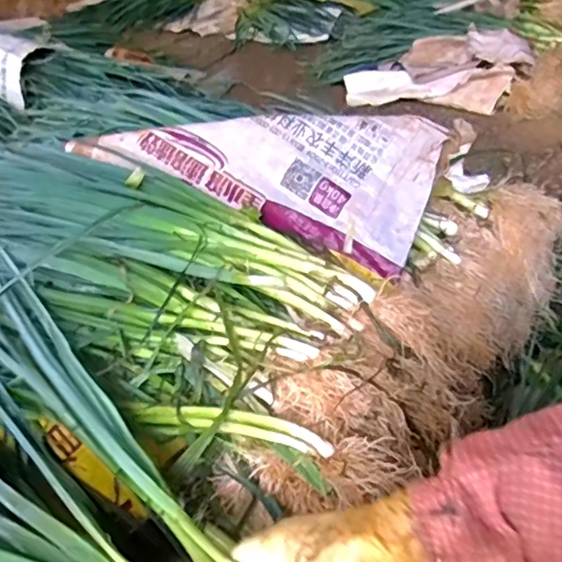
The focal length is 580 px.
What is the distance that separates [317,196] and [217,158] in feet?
0.477

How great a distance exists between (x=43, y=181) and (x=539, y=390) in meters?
0.766

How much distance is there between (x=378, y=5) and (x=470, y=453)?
257.1 cm

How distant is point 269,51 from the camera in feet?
8.202

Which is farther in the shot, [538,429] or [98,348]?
[98,348]

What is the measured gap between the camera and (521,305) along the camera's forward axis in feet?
2.649

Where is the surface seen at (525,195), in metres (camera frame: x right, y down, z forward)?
(0.420, -0.147, 0.989)

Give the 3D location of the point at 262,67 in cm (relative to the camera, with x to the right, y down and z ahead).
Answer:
(-7.7, -88.0, 237.5)

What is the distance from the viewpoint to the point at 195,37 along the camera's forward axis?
2657 mm

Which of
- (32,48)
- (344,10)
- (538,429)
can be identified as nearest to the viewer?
(538,429)

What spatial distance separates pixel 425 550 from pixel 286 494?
0.192 metres

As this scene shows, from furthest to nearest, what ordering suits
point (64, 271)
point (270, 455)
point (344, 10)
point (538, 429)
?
point (344, 10), point (64, 271), point (270, 455), point (538, 429)

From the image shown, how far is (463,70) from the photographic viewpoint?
1870 millimetres

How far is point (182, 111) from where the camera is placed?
2.745 feet

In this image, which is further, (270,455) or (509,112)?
(509,112)

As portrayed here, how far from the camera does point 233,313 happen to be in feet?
2.043

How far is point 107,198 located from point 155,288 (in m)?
0.147

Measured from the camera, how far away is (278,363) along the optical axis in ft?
1.849

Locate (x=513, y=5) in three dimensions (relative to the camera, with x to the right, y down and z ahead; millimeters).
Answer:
(784, -929, 1942)

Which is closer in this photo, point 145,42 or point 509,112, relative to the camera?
point 509,112

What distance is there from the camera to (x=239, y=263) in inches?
25.80

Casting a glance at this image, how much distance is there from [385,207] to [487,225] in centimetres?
15.3

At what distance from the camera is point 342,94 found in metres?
2.034
